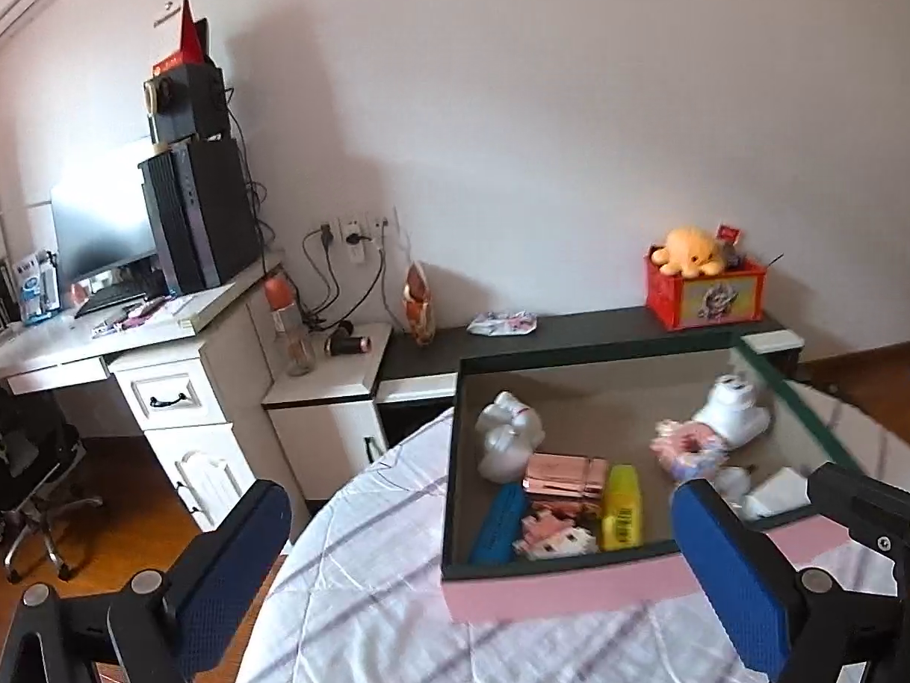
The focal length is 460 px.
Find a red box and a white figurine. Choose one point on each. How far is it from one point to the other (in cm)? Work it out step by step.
Red box: pixel (705, 300), depth ≈ 117.5 cm
White figurine: pixel (507, 438), depth ≈ 32.7 cm
Difference in the image plane ≈ 65.1 cm
Depth difference = 117.5 - 32.7 = 84.8 cm
Straight-line distance = √(difference in the image plane² + depth difference²) = √(65.1² + 84.8²) = 106.9 cm
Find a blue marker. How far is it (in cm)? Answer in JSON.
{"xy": [497, 524], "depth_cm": 29.3}
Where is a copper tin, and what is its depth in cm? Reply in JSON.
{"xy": [563, 475], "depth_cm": 29.0}
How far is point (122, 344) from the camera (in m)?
0.82
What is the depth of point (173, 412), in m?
0.90
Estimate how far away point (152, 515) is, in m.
1.26
